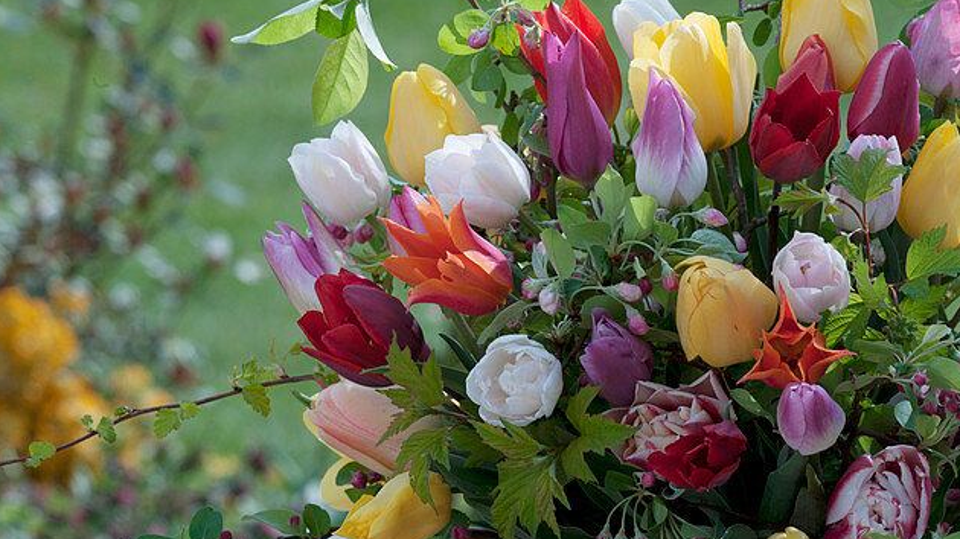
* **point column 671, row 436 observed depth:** 1.3 m
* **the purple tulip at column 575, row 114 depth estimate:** 1.3 m
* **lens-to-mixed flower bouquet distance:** 1.3 m
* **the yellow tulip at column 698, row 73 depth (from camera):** 1.3 m
